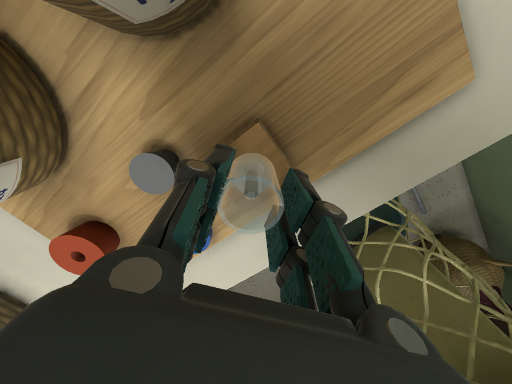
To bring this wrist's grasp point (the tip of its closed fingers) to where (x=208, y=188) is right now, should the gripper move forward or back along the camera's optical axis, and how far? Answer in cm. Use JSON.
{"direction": "back", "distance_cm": 4.3}

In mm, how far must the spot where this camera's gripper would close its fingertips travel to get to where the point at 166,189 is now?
94

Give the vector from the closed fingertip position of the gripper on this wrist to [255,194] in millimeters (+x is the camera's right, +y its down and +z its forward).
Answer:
(3, -5, 10)

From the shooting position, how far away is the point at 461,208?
116.0 centimetres

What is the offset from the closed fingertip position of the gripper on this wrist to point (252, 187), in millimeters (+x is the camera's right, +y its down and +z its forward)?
(1, -10, 10)

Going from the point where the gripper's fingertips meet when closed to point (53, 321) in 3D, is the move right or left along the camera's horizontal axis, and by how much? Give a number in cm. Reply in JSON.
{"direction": "left", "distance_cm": 2.2}

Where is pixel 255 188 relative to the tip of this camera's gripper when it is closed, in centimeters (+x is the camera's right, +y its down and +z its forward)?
(0.3, -0.9, 1.1)

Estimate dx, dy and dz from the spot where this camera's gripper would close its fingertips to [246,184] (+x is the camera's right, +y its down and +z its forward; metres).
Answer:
(-0.004, -0.012, 0.017)

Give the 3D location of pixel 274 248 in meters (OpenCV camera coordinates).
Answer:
(0.011, 0.033, 0.121)

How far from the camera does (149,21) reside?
0.399 feet

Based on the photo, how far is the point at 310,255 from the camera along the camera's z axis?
0.085m

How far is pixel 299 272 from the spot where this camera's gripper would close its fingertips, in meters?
0.051

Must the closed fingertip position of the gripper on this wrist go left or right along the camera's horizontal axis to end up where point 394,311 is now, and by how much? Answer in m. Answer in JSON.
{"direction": "right", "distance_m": 0.037}

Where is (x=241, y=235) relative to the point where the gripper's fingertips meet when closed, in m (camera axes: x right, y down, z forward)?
(-0.016, 0.050, 0.137)

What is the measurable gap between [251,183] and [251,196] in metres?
0.010

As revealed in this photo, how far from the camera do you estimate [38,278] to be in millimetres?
299

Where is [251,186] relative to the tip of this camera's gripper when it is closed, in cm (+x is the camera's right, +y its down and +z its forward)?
(0.0, -1.1, 1.1)

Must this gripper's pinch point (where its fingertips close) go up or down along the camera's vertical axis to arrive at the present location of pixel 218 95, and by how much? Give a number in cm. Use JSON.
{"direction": "up", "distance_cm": 9.2}
